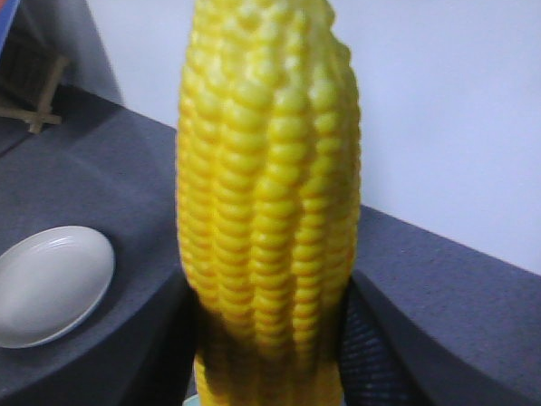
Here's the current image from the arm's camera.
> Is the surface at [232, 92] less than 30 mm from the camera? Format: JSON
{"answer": false}
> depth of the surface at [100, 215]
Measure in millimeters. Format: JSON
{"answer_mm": 748}
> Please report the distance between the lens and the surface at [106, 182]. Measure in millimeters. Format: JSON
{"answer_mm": 806}
